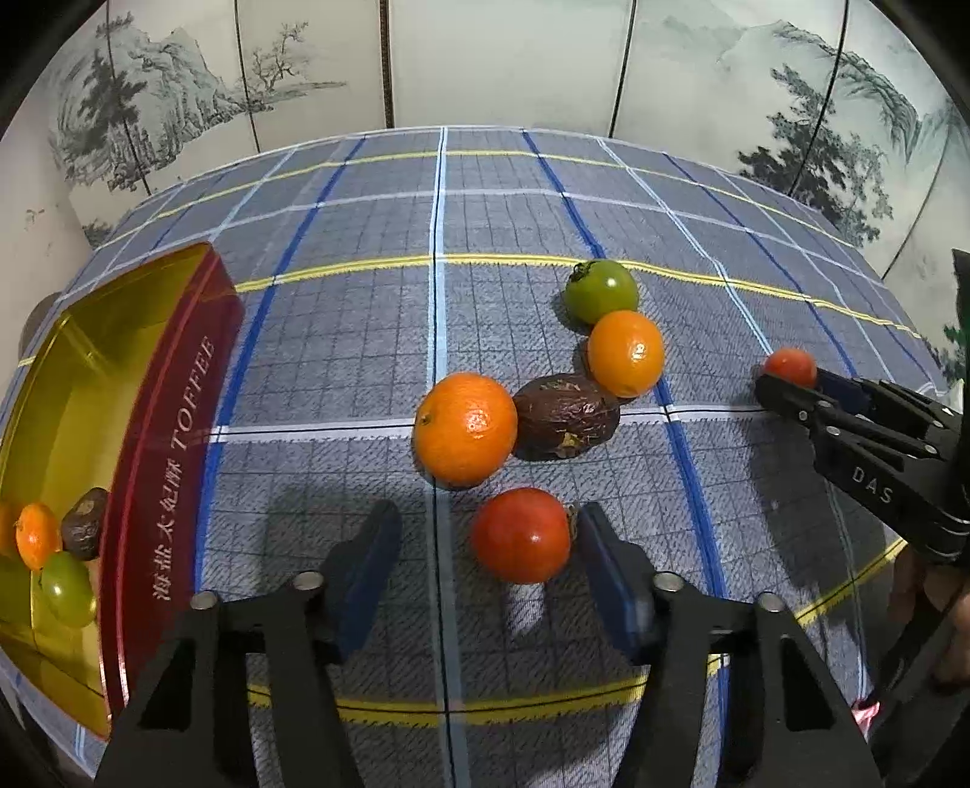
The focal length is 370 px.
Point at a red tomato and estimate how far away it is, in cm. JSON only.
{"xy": [522, 535], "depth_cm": 10.2}
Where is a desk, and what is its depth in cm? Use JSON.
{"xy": [376, 316], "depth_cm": 18.2}
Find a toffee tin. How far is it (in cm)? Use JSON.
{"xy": [176, 425], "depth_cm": 11.4}
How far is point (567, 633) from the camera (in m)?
0.107
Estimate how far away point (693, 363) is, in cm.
17.3
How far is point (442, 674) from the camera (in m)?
0.099
